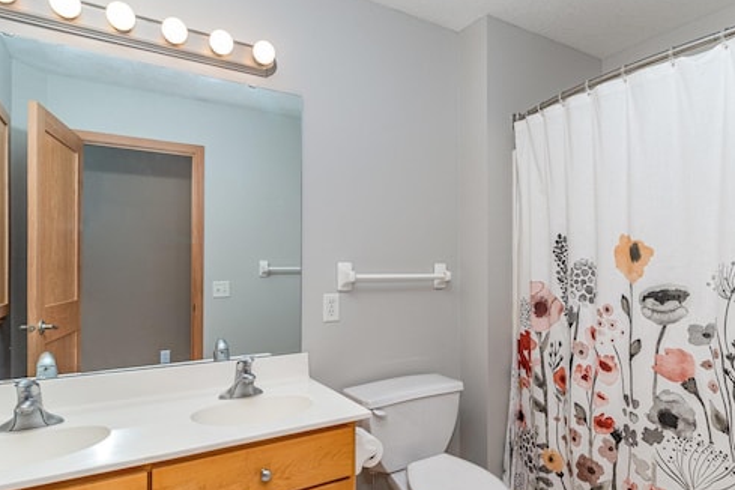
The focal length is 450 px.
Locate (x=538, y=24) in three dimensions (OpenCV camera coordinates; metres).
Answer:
(0.85, -1.07, 2.25)

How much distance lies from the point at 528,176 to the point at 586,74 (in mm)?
927

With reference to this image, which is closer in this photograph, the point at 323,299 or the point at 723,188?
the point at 723,188

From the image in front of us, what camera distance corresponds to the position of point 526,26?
2.26 meters

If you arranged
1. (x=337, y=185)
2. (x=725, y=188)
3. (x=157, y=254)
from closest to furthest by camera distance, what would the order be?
(x=725, y=188) → (x=157, y=254) → (x=337, y=185)

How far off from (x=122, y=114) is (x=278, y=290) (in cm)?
82

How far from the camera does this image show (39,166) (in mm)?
1442

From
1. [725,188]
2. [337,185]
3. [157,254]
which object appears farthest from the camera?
[337,185]

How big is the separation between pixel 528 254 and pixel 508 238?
0.15 m

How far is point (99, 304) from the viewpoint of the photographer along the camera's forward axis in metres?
1.55

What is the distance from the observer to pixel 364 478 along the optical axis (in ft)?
6.46

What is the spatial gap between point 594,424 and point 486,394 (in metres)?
0.50

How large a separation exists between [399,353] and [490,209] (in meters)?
0.82

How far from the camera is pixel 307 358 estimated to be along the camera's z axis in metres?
1.83

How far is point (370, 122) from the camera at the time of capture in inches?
80.9

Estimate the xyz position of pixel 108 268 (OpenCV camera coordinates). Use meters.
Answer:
(-0.89, 0.08, 1.57)

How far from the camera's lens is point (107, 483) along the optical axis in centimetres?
104

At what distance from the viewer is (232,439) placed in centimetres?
117

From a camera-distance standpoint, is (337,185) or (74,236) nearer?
(74,236)

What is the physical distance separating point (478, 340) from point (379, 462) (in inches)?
30.1

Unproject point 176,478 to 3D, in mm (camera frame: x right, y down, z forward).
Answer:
(-486, 598, 1119)

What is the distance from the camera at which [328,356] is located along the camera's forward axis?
190 cm
